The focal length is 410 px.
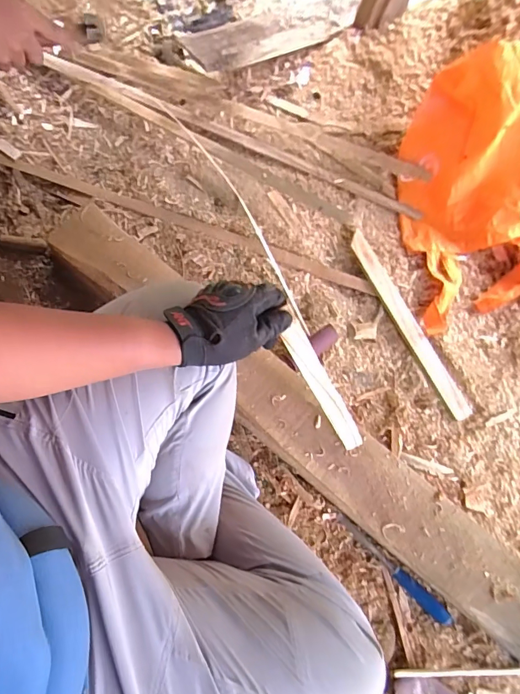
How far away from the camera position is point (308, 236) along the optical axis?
93.4cm

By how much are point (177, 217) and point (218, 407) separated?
0.490 meters

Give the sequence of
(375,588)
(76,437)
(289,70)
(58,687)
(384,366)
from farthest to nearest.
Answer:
(289,70) → (384,366) → (375,588) → (76,437) → (58,687)

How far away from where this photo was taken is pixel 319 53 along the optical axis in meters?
1.093

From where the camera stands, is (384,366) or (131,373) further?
(384,366)

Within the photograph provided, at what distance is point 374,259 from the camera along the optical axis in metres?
0.945

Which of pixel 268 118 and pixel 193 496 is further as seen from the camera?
pixel 268 118

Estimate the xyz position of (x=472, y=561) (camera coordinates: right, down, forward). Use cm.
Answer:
(32.7, 35.4, 66.5)

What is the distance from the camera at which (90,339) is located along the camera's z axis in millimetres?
398

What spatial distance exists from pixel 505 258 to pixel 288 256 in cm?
43.5

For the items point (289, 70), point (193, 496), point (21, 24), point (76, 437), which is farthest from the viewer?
point (289, 70)

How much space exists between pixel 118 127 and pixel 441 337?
78.5 centimetres

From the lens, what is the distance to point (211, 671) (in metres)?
0.368

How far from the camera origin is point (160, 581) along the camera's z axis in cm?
39.1

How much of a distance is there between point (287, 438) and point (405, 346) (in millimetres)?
330

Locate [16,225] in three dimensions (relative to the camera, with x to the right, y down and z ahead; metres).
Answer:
(-0.498, -0.231, 0.809)

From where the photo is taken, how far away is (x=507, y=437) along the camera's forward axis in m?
0.843

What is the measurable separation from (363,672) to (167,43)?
1.217 metres

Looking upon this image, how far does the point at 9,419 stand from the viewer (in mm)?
406

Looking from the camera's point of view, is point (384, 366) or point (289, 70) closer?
point (384, 366)

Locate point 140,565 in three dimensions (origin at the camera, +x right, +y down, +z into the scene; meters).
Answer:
(-0.132, 0.241, 0.390)

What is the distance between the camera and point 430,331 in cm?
89.0

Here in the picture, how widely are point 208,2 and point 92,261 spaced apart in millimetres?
721
